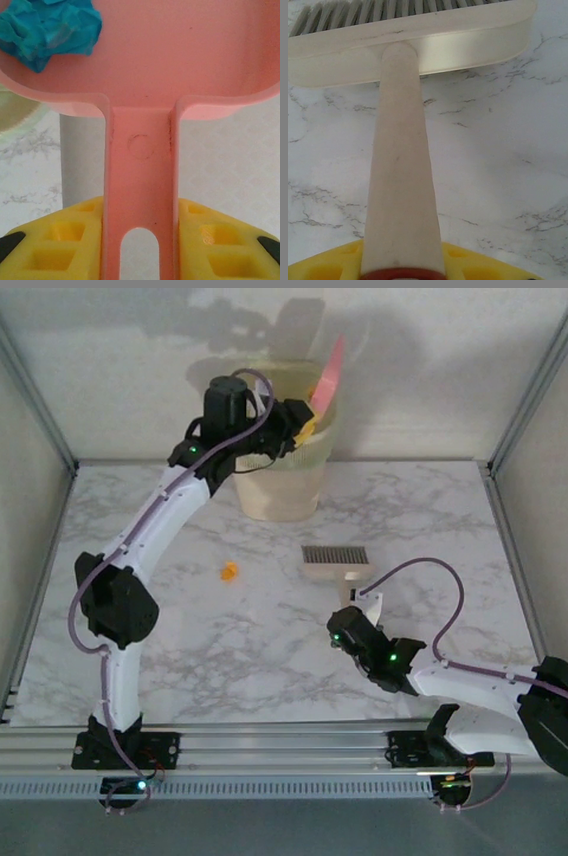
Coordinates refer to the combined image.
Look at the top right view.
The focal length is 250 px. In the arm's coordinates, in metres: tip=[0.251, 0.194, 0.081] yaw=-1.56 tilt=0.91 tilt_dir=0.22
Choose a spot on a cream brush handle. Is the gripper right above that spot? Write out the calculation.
Cream brush handle: pixel (400, 160)
Spot straight below the gripper: (404, 253)
Error right in the image ~ 0.003 m
Error up in the image ~ 0.029 m
Image right, in the arm's axes = (cos(yaw), sin(yaw)) = (cos(-1.56), sin(-1.56)) = (0.011, -1.000)
Image up, in the arm's axes = (-sin(yaw), cos(yaw)) = (1.000, 0.011)
Move = error right * image right + error up * image up = 0.003 * (0.011, -1.000) + 0.029 * (1.000, 0.011) = (0.029, -0.003) m
New position = tip + move = (0.251, 0.194) + (0.029, -0.003) = (0.280, 0.191) m
Length of the move = sqrt(0.029**2 + (-0.003)**2) = 0.029 m
Lined up (within 0.02 m)? 0.029 >= 0.02, so no
